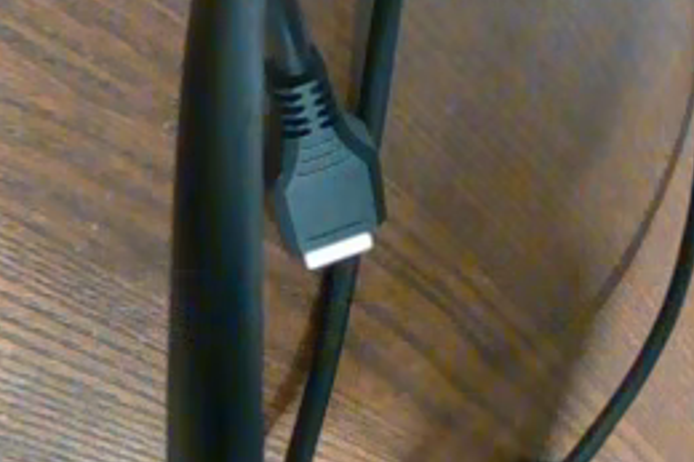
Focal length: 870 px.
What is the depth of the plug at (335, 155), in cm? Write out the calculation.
Real span ≈ 1.7 cm
Edge pixels: (279, 164), (374, 149)
Span in pixels = √((374 − 279)² + (164 − 149)²) = 96 px
Depth = focal length × real span ÷ span in pixels = 870 × 1.7 ÷ 96 = 15.4 cm
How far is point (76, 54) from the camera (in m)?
0.134
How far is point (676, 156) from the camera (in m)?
0.280
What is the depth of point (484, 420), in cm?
24.1
